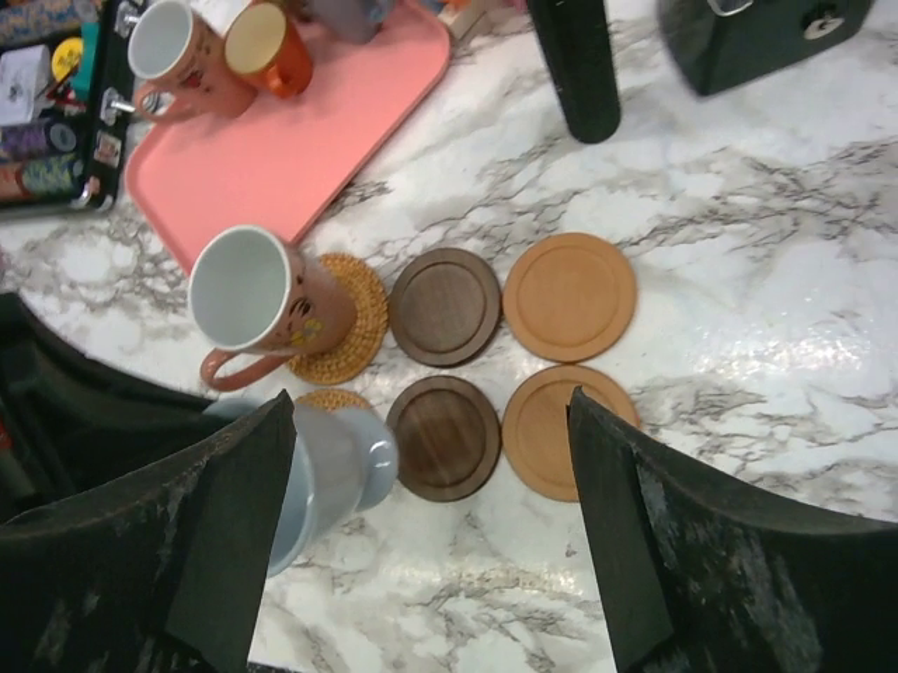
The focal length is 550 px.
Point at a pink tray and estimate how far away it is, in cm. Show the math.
Location: (204, 175)
Edge pixels: (157, 231), (445, 30)
Span in pixels = √((445 − 157)² + (231 − 30)²) = 351 px
Actual span ≈ 32.5 cm
Distance = focal length × actual span / span in pixels = 550 × 32.5 / 351 = 50.9 cm
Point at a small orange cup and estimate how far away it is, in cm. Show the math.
Location: (267, 52)
Edge pixels: (245, 79), (295, 29)
Span in pixels = √((295 − 245)² + (79 − 29)²) = 71 px
Actual span ≈ 5.8 cm
Distance = focal length × actual span / span in pixels = 550 × 5.8 / 71 = 44.9 cm
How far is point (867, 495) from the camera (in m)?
0.31
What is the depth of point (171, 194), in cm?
53.3
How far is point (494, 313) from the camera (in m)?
0.39
